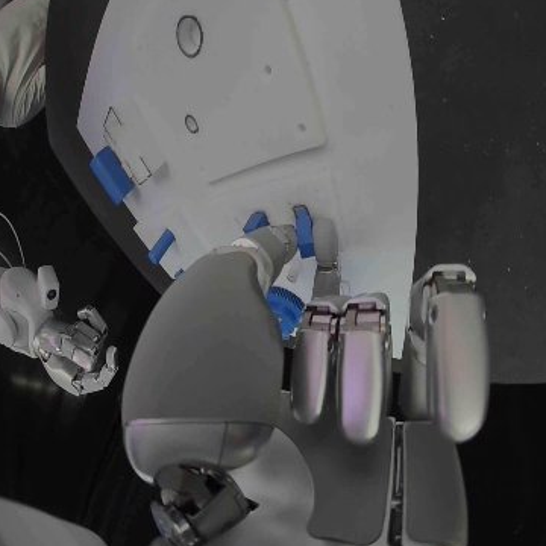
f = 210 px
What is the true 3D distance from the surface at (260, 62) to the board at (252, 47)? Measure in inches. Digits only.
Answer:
0.3
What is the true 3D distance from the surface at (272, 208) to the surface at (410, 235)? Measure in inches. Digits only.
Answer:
3.9
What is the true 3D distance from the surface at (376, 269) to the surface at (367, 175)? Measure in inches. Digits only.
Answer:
2.6
